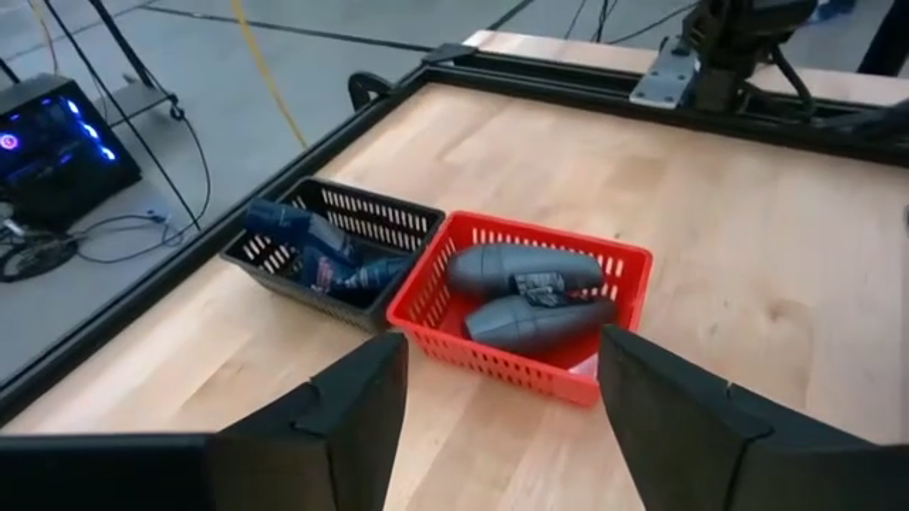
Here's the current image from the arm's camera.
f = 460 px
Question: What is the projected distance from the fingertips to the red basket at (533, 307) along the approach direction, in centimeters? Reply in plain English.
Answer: The approach-axis offset between the TCP and the red basket at (533, 307) is 18.4 cm.

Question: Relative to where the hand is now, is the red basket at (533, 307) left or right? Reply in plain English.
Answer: From the hand's current position, the red basket at (533, 307) is to the right.

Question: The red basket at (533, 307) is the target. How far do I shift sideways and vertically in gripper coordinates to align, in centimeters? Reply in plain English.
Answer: The sideways and vertical offset from the gripper's axis to the red basket at (533, 307) is 4.0 cm to the right and 8.0 cm down.

